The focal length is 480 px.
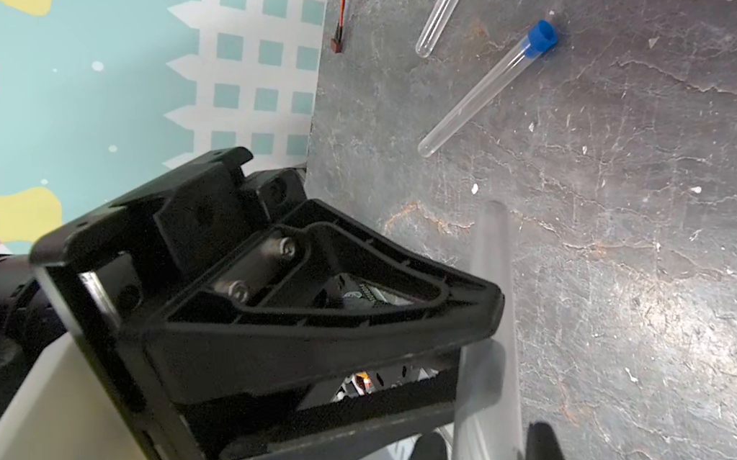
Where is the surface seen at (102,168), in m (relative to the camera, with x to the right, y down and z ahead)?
(-0.310, -0.073, 0.674)

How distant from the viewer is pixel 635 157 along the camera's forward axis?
236 millimetres

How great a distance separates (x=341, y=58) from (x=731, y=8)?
444mm

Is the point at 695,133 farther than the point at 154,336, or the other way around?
the point at 695,133

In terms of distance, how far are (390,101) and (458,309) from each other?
0.376 m

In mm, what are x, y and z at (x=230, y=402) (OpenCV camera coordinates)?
(-36, 44, 150)

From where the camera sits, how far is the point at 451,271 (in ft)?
0.444

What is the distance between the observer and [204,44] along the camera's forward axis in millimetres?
651

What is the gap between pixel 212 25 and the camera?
0.644m

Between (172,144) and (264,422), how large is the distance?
601 millimetres

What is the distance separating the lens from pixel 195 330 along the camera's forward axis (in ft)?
0.420

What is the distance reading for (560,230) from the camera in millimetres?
288

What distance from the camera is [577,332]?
0.924 ft

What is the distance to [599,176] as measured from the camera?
259mm

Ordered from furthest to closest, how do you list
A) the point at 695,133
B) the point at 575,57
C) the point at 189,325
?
the point at 575,57, the point at 695,133, the point at 189,325

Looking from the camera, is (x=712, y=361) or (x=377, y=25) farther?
(x=377, y=25)

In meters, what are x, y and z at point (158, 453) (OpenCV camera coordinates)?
(-0.056, 0.058, 0.157)

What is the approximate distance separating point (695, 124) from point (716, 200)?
3.7 centimetres

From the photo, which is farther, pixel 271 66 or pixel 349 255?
pixel 271 66

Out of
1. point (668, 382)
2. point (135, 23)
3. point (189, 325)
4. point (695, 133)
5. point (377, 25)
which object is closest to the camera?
point (189, 325)

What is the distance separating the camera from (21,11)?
57.5 centimetres

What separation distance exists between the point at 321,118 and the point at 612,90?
1.426 ft

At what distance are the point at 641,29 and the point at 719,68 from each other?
0.161ft
